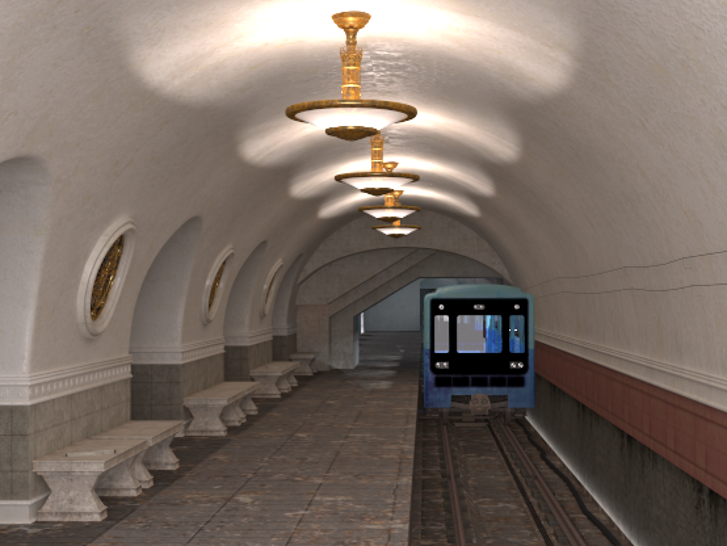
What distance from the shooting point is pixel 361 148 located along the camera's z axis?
54.5 ft

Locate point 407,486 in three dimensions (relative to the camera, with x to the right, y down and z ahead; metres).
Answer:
(0.43, 2.10, 11.40)

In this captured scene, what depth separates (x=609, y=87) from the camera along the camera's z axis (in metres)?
8.26

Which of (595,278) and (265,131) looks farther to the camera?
(595,278)

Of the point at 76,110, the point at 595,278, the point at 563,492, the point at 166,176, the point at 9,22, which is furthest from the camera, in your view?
the point at 563,492

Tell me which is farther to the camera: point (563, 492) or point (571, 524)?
point (563, 492)

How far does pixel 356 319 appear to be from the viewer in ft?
105

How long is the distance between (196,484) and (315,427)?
5.22 meters

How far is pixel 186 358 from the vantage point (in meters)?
16.0

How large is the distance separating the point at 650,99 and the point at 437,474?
1203 cm

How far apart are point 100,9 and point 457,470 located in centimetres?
1301

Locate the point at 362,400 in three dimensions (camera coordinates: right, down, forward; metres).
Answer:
(-0.01, 2.30, 20.94)

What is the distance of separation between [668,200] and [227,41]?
3652 mm

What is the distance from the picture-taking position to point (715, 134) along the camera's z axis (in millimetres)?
7069

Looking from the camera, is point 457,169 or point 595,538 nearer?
point 595,538

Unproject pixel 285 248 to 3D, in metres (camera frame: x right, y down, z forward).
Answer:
(-1.54, -0.48, 23.10)

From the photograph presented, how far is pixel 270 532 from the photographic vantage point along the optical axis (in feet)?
30.2

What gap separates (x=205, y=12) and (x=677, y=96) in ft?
10.6

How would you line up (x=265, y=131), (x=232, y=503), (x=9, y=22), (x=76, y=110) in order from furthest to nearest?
(x=265, y=131) > (x=232, y=503) > (x=76, y=110) > (x=9, y=22)

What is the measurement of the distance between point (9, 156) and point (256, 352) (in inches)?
589

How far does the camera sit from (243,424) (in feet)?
56.1

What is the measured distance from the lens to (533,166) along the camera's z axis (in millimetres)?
13557

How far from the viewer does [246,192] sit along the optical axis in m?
15.6
